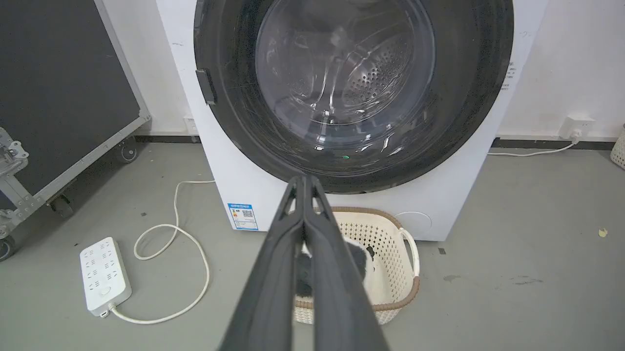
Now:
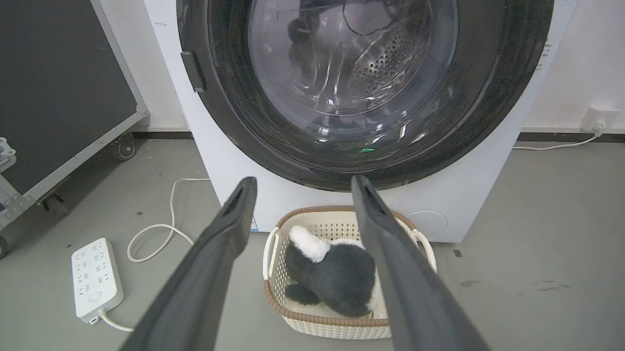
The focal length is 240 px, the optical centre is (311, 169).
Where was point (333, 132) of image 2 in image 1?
[329, 140]
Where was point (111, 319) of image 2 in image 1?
[120, 312]
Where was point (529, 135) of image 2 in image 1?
[511, 142]
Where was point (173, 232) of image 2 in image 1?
[177, 231]
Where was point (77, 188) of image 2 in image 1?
[81, 189]
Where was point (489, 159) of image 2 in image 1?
[466, 165]
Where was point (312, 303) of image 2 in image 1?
[308, 295]
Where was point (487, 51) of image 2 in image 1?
[458, 75]
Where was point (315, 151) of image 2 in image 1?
[312, 157]
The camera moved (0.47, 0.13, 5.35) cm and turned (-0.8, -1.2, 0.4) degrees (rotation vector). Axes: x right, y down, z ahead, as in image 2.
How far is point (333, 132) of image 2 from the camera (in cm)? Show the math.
In image 1: (329, 140)
Lens distortion: small
Without the rotation = (329, 140) rotated by (0.8, 1.2, -0.4) degrees = (334, 136)
Shift in y = 136 - 132 = 4 px, too small to triangulate
Depth ≈ 45.8 cm
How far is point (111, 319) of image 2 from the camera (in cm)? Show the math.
In image 1: (120, 312)
Lens distortion: too large to triangulate
Depth ≈ 52.7 cm
